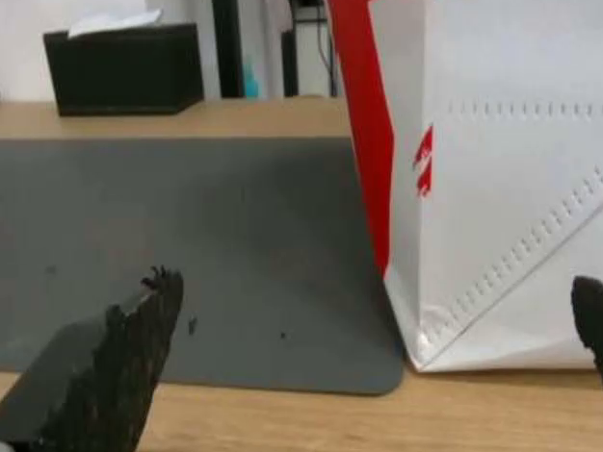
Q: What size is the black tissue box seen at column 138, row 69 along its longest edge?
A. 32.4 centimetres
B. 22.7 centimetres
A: B
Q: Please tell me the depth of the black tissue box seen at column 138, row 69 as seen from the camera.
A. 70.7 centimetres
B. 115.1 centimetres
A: A
